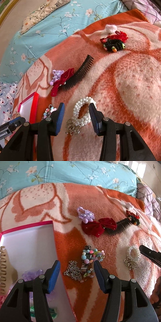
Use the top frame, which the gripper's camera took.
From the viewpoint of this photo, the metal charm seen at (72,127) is 13.6 cm away.
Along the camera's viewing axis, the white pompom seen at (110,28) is 25.3 cm out.
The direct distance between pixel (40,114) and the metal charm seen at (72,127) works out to 20.5 cm.
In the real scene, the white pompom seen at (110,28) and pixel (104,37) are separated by 5.4 cm, point to point.
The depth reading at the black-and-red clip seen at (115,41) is 20.2 cm.
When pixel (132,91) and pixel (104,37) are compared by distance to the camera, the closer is pixel (132,91).
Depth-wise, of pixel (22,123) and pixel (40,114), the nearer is pixel (22,123).
